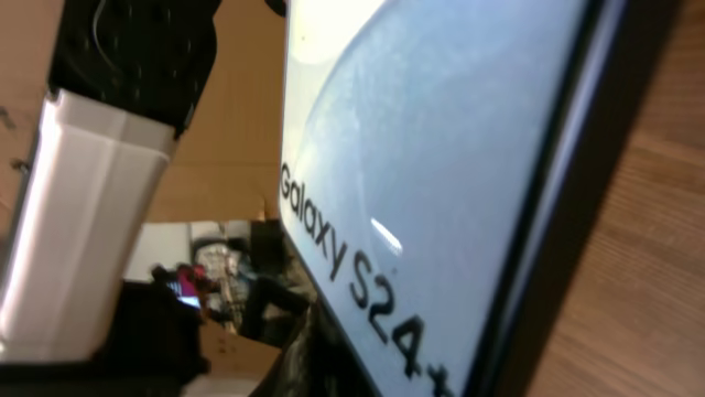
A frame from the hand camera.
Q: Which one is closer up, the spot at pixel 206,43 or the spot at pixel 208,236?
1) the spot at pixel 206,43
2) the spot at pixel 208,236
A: 1
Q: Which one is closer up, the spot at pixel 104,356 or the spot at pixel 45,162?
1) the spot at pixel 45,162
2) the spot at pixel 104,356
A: 1
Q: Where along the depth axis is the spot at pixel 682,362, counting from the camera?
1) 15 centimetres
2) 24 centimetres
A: 2
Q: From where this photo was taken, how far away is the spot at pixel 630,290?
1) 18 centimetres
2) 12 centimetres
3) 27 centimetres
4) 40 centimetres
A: 3
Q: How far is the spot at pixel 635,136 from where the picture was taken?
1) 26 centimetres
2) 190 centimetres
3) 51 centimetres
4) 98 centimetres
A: 1
